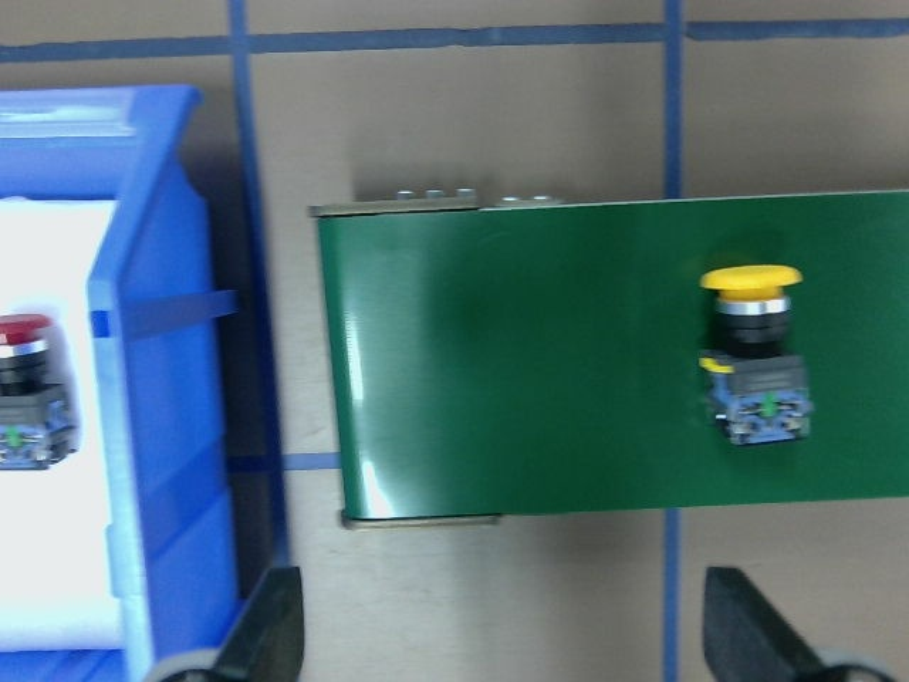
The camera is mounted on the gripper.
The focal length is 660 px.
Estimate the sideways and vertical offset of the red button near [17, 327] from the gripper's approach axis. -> left by 237 mm, up by 46 mm
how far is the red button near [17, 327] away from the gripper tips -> 300 mm
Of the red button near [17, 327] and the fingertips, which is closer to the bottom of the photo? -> the fingertips
